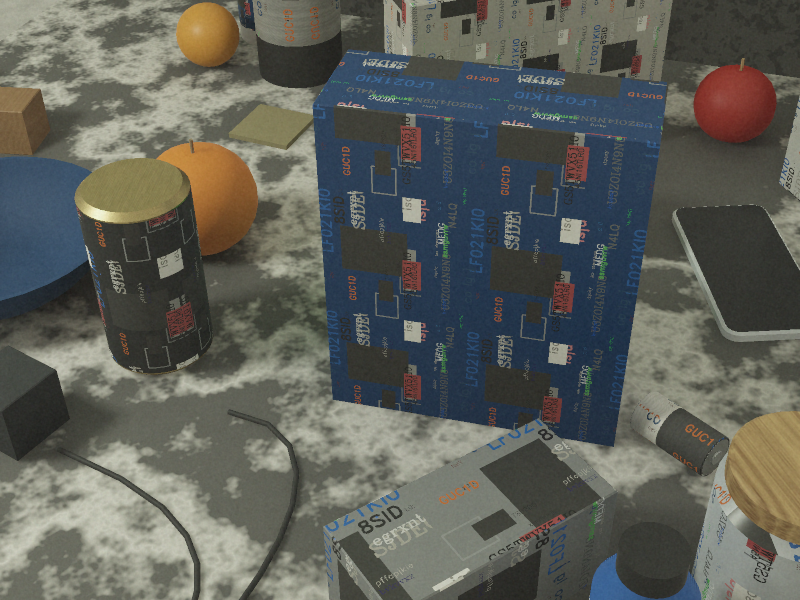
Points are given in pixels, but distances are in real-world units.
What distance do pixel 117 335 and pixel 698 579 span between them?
1.193 feet

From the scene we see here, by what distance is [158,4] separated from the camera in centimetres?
113.1

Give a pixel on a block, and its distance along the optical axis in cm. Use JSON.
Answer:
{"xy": [28, 402], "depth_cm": 62.9}

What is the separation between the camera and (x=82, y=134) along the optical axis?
92.8cm

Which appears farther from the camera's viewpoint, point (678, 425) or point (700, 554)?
point (678, 425)

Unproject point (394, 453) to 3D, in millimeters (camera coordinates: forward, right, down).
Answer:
(639, -3, 88)

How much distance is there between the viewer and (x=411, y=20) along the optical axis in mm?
766

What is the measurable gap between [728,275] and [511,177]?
10.63 inches

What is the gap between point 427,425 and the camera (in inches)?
25.86

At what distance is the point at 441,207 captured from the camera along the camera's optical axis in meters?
0.567

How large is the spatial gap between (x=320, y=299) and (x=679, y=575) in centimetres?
35.9

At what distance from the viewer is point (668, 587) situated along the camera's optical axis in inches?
17.98

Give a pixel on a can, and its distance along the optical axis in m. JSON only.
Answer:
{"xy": [146, 264], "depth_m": 0.637}

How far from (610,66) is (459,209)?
1.098 feet

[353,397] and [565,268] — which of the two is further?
[353,397]

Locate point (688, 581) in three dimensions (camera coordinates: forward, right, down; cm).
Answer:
(47.1, 12.2, 11.9)

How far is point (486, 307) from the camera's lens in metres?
0.600

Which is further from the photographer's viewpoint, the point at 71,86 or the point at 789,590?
the point at 71,86

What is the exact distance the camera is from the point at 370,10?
131.7 centimetres
